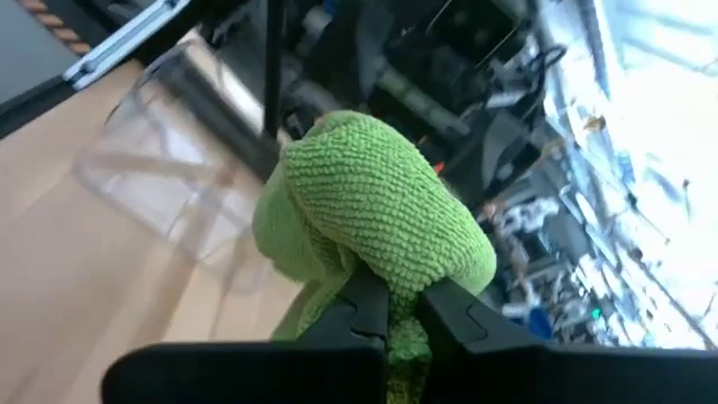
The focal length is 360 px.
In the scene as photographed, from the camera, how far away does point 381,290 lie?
0.08m

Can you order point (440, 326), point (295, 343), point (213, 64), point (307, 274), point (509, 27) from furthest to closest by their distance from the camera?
point (213, 64) → point (509, 27) → point (307, 274) → point (440, 326) → point (295, 343)

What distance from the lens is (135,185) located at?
359 mm

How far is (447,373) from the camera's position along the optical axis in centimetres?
6.3

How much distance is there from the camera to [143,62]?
44.3 centimetres

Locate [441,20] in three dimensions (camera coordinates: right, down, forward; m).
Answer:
(0.050, -0.113, 0.223)

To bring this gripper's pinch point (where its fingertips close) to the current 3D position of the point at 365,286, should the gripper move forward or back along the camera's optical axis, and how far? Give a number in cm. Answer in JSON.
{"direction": "back", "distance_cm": 2.9}

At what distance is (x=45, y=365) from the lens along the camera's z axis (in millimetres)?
236

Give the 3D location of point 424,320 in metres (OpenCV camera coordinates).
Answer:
(0.013, 0.024, 0.075)

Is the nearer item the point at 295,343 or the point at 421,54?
the point at 295,343

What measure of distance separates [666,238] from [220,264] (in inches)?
191.24

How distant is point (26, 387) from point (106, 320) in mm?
61

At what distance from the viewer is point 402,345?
8.1 centimetres

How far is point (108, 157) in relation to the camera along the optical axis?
13.72 inches

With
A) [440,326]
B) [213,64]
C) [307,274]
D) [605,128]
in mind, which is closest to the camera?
[440,326]

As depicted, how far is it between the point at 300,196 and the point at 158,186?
1.143 feet

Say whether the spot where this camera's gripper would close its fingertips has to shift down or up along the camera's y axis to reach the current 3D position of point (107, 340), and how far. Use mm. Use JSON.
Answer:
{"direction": "down", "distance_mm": 85}

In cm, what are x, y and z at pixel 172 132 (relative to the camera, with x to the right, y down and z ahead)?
(-22.9, -8.6, 44.1)

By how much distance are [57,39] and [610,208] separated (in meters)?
4.72

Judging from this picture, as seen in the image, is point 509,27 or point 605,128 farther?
point 605,128

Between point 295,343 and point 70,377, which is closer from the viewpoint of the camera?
point 295,343

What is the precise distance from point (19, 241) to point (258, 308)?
0.758ft

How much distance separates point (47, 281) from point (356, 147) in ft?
0.93

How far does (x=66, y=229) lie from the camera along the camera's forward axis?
286 millimetres

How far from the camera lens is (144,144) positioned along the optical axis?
0.39m

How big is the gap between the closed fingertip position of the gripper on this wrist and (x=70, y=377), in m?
0.27

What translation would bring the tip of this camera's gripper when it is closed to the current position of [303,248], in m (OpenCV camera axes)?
(-0.028, -0.005, 0.001)
